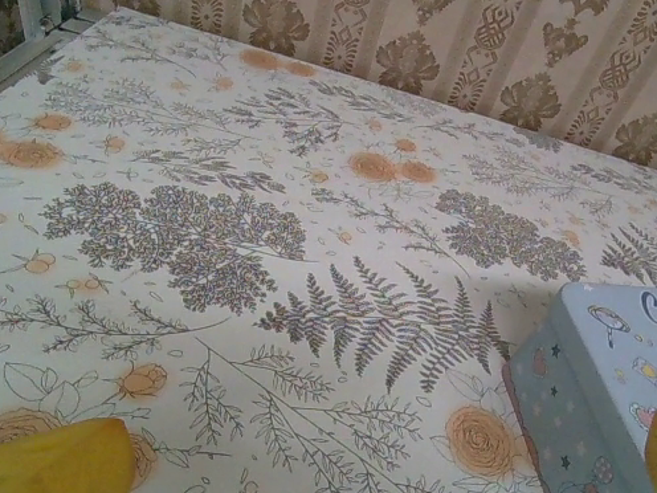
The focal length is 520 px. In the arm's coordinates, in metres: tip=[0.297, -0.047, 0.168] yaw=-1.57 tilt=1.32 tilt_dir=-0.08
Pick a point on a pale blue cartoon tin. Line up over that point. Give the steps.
Pale blue cartoon tin: at (652, 383)
Spot straight below the gripper: below the picture
Gap right in the picture ≈ 0.151 m
Gap up in the picture ≈ 0.089 m
Picture right, in the arm's axes = (cos(yaw), sin(yaw)) = (cos(-1.57), sin(-1.57)) = (0.001, -1.000)
Picture up, in the arm's axes = (-sin(yaw), cos(yaw)) = (1.000, 0.001)
Move = gap right × picture right + gap up × picture up = 0.151 × (0.001, -1.000) + 0.089 × (1.000, 0.001) = (0.089, -0.151) m
Goal = tip + move = (0.297, -0.047) + (0.089, -0.151) = (0.386, -0.198) m
Distance to move = √(0.089² + (-0.151)²) = 0.175 m
Lined up to begin with (within 0.02 m)? 0.175 ≥ 0.02, so no
